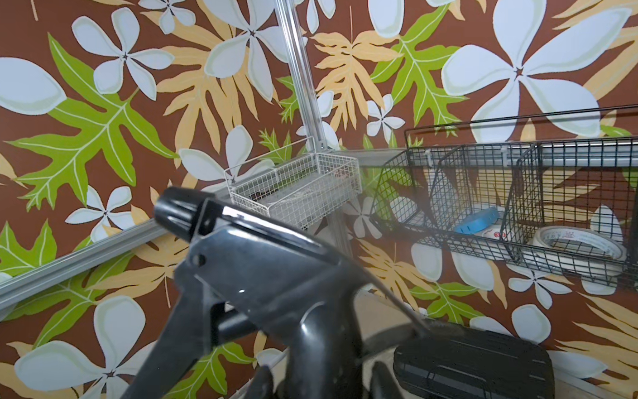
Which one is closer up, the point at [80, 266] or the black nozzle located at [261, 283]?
The black nozzle located at [261, 283]

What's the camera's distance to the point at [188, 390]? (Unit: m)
0.655 m

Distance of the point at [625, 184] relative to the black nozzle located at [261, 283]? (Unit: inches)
20.7 in

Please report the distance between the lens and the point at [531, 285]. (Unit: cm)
55.1 cm

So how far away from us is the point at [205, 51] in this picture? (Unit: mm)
626 mm

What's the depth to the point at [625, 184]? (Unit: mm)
405 mm

